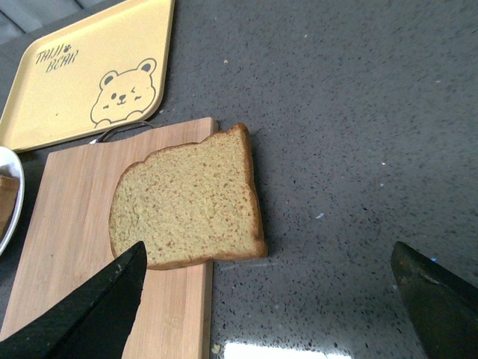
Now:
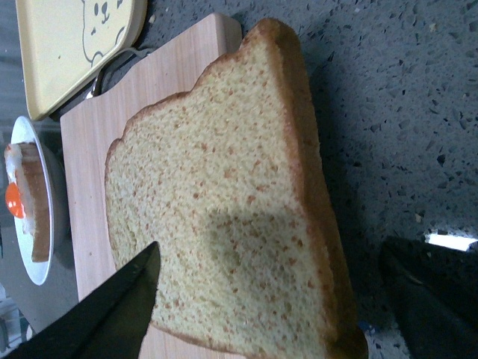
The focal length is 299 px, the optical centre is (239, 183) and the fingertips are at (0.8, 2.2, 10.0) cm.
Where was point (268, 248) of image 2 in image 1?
[231, 203]
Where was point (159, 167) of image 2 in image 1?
[173, 174]
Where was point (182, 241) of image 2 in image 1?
[181, 209]
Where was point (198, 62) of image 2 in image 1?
[197, 134]
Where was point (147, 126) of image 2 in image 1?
[168, 155]
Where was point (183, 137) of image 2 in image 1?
[192, 160]
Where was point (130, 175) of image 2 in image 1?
[145, 180]
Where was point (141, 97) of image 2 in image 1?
[151, 146]
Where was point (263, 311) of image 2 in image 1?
[225, 231]
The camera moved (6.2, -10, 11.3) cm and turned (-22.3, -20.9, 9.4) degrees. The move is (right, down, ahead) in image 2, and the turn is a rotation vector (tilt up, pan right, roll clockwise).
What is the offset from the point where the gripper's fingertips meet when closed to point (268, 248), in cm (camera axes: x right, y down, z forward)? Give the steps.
Match in image 1: (231, 203)
Lens distortion: small
Without the rotation = (231, 203) rotated by (22.3, 20.9, -9.4) degrees = (341, 71)
Disparity in y = 71 − 248 = -177 px
Pixels from centre = 71 − 183 = -112 px
Depth = (focal length × move down − pixels from centre × move ahead) ÷ disparity = (299 × (-10) − (-112) × 11.3) ÷ (-177) = (-2990 − (-1265.6)) ÷ (-177) = -1724.4 ÷ (-177) = 9.7 cm
Right of the camera = (x − centre x) × depth ÷ focal length = (268 − 239) × 9.7 ÷ 299 = 0.9 cm
Down from the camera = (y − centre y) × depth ÷ focal length = (248 − 183) × 9.7 ÷ 299 = 2.1 cm
Offset = (right, down, depth) − fingertips = (0.9, 2.1, 9.7) − (0.8, 2.2, 10.0) = (0.1, -0.1, -0.3) cm
Between the fingers? yes
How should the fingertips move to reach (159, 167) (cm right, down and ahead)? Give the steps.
Match in image 1: (173, 174)
Lens distortion: small
Without the rotation = (173, 174) rotated by (22.3, 20.9, -9.4) degrees = (273, 53)
Disparity in x = 273 − 159 = 114 px
Pixels from centre = 273 − 239 = 34 px
Depth = (focal length × move right − pixels from centre × move ahead) ÷ disparity = (299 × 6.2 − 34 × 11.3) ÷ 114 = (1853.8 − 384.2) ÷ 114 = 1469.6 ÷ 114 = 12.9 cm
Right of the camera = (x − centre x) × depth ÷ focal length = (159 − 239) × 12.9 ÷ 299 = -3.5 cm
Down from the camera = (y − centre y) × depth ÷ focal length = (167 − 183) × 12.9 ÷ 299 = -0.7 cm
Offset = (right, down, depth) − fingertips = (-3.5, -0.7, 12.9) − (0.8, 2.2, 10.0) = (-4.3, -2.9, 2.9) cm
Between the fingers? no
